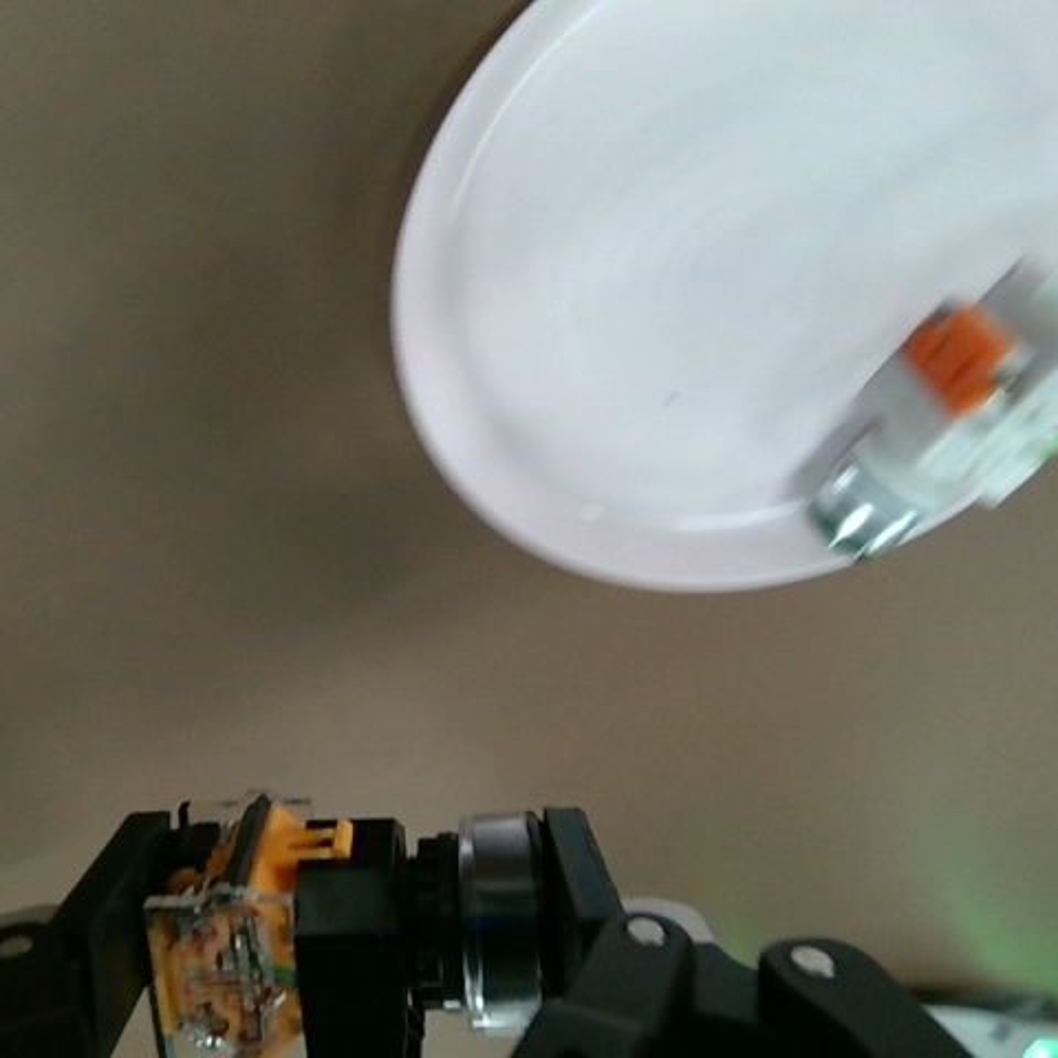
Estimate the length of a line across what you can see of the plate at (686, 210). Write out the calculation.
True span ≈ 15.7 cm
Edge pixels: (393, 295), (979, 295)
Apparent span = 979 − 393 = 586 px
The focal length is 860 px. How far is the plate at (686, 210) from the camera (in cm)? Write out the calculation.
Depth = focal length × true span / apparent span = 860 × 15.7 / 586 = 23.0 cm
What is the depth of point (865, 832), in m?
0.390
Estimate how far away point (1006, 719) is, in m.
0.336
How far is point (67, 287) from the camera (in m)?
0.236
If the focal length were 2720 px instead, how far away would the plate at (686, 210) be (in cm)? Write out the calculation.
Depth = focal length × true span / apparent span = 2720 × 15.7 / 586 = 72.9 cm
